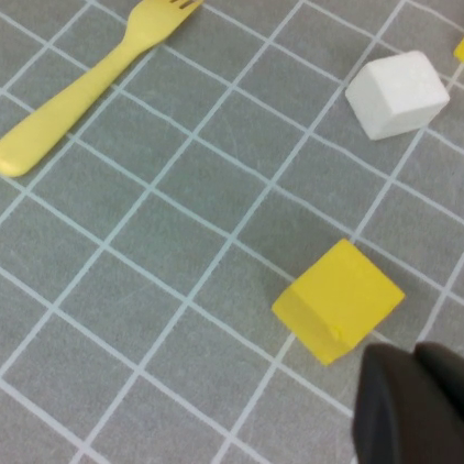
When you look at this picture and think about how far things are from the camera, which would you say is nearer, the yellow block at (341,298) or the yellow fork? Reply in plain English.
I'd say the yellow block.
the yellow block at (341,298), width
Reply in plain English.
Approximately 5.0 cm.
